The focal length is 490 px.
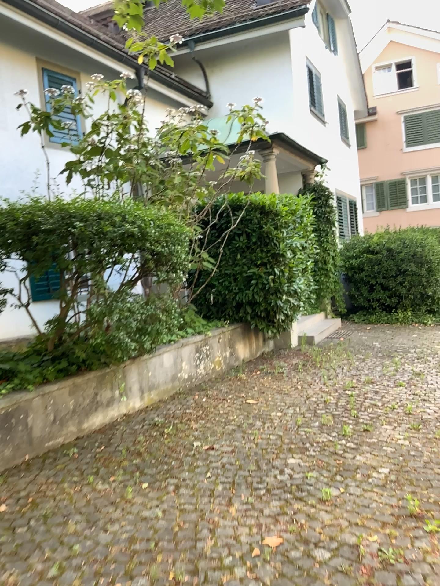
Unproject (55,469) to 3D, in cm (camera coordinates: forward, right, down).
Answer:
(337, -113, 126)

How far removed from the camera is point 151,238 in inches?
163

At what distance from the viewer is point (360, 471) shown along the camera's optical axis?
3.20m

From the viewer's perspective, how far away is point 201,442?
3.84 m

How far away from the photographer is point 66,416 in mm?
4027

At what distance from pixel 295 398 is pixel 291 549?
2651 millimetres

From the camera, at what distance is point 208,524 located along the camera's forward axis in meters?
2.57

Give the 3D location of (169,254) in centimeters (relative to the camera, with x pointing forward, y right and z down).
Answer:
(444, -45, -29)

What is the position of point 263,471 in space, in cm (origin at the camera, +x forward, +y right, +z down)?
(325, 30, 123)

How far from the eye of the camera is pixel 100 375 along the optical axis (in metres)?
4.43

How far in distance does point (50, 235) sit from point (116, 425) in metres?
1.76

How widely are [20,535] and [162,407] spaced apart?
2326 mm

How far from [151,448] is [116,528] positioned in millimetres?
1163

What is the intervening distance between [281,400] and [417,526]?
2.43 m

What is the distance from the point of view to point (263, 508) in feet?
8.97

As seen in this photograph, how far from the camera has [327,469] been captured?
3.25m

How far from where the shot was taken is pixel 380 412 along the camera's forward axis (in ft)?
14.5
